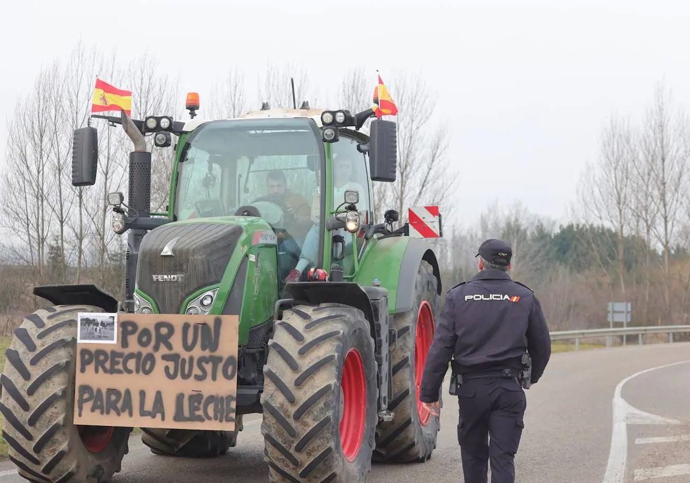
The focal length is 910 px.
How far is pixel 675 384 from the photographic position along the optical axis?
18.0m

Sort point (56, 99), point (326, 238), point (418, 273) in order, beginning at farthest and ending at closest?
point (56, 99) > point (418, 273) > point (326, 238)

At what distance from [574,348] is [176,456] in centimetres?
2558

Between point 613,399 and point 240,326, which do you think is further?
point 613,399

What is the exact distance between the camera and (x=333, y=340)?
594cm

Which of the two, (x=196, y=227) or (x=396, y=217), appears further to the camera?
(x=396, y=217)

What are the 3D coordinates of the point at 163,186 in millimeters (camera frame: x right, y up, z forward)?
(-3373, 1028, 16875)

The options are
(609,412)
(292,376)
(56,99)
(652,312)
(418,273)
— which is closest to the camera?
(292,376)

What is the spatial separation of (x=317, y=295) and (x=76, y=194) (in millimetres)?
15917

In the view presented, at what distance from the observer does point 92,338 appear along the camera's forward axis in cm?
619

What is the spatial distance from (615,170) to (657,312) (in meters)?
7.87

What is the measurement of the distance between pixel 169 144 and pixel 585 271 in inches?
2110

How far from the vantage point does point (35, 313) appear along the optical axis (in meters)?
6.50

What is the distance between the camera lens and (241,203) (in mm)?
7488

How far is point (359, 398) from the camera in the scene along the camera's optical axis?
678 centimetres

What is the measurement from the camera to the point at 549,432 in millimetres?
10500

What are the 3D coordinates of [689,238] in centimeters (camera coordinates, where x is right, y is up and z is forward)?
(1886, 14, 4991)

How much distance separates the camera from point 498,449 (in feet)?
18.0

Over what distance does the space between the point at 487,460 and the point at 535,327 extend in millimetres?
894

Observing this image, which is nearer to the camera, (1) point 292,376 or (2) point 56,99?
(1) point 292,376

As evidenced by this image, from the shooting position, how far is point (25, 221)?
2158 cm

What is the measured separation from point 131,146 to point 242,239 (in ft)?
48.5

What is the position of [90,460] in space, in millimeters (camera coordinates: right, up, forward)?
(-1781, -1536, 6375)
